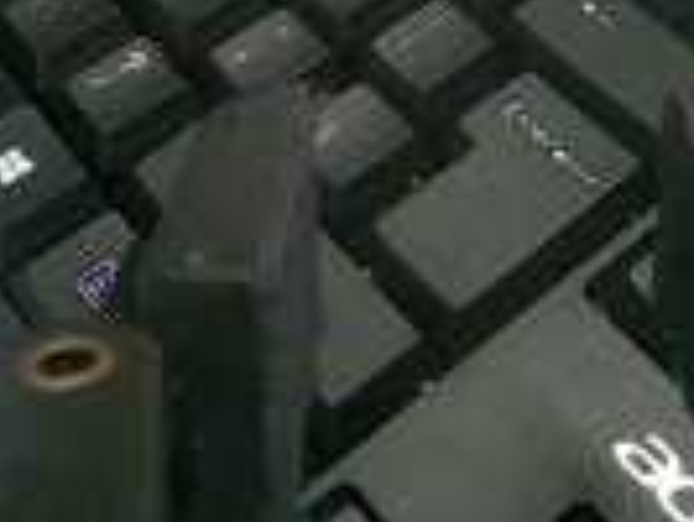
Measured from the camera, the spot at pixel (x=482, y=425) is 136 millimetres away.
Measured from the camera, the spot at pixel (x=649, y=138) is 150 millimetres away.
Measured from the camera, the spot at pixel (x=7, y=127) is 160 millimetres away.
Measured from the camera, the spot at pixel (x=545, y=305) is 143 millimetres away.
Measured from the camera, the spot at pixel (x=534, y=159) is 149 millimetres away.
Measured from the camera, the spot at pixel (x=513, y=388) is 138 millimetres away.
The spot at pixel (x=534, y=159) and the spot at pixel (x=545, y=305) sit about 20 millimetres from each other.
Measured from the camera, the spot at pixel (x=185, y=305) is 74 millimetres away.
